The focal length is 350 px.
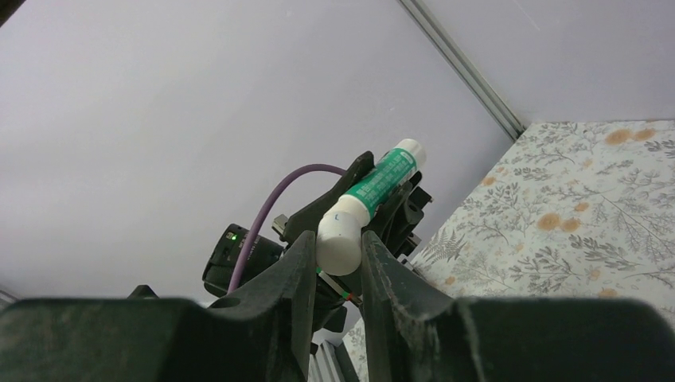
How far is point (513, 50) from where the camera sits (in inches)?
26.82

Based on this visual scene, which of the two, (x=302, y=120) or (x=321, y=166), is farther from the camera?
(x=302, y=120)

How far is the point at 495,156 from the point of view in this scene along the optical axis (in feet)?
2.964

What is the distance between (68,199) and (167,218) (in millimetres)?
185

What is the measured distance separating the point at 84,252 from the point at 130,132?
0.871 ft

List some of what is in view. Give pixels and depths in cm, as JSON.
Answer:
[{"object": "white cap", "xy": [341, 237], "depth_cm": 13.7}, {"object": "tube", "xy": [382, 179], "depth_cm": 17.7}]

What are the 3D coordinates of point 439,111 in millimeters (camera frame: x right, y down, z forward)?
(242, -205, 839)

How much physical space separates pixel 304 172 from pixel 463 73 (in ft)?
2.158

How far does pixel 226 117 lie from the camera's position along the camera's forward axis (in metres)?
0.718

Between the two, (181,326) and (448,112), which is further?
(448,112)

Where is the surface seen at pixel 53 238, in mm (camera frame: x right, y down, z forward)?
(-573, 87, 679)

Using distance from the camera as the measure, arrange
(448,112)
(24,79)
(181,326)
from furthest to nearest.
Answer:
(448,112), (24,79), (181,326)

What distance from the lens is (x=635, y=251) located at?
462 millimetres

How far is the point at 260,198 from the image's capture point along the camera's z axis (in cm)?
76.8

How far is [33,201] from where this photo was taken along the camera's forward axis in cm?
65.9

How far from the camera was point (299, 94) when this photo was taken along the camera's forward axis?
748 mm

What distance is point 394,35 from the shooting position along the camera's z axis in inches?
30.53

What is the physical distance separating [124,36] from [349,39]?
1.459 feet
